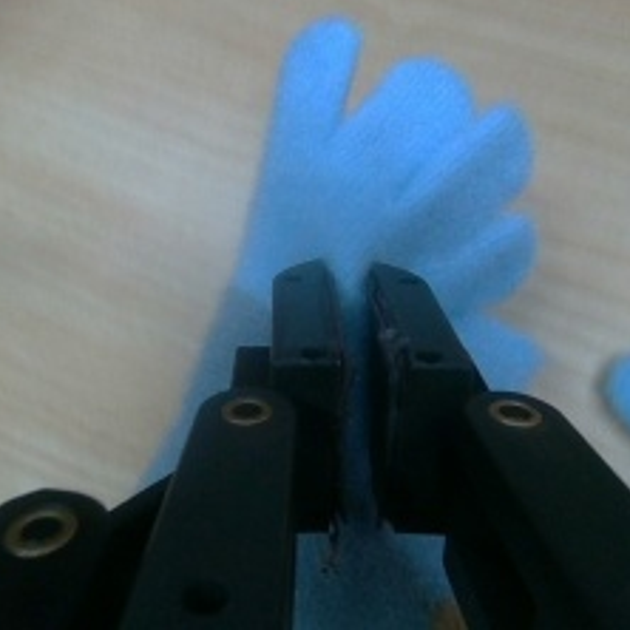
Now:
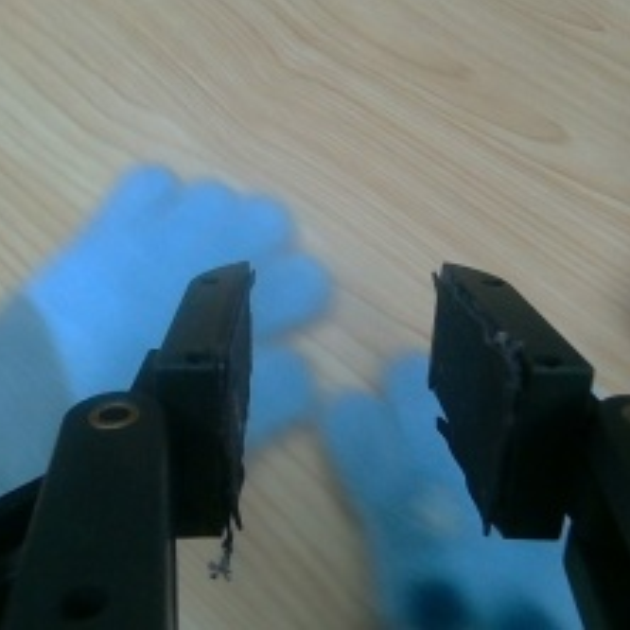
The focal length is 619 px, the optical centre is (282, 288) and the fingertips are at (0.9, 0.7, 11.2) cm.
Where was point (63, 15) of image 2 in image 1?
[143, 39]
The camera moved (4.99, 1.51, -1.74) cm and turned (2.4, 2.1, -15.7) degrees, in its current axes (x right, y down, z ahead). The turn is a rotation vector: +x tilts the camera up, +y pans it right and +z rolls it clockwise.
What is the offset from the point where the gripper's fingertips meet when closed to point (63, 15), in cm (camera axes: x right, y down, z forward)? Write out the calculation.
In image 1: (143, 39)
Lens distortion: small
Without the rotation = (143, 39) rotated by (-2.4, -2.1, 15.7) degrees = (190, 36)
Shift in x = 190 − 63 = 127 px
Pixels from centre = 190 − 282 = -92 px
Depth = (focal length × move right − pixels from centre × move ahead) / shift = (619 × 4.99 − (-92) × (-1.74)) / 127 = (3088.81 − 160.08) / 127 = 2928.73 / 127 = 23.1 cm
Right of the camera = (x − centre x) × depth / focal length = (63 − 282) × 23.1 / 619 = -8.2 cm
Down from the camera = (y − centre y) × depth / focal length = (15 − 288) × 23.1 / 619 = -10.2 cm
From the fingertips = (right, down, depth) − fingertips = (-8.2, -10.2, 23.1) − (0.9, 0.7, 11.2) = (-9.1, -10.9, 11.9) cm
Is that point where the fingertips would close? no
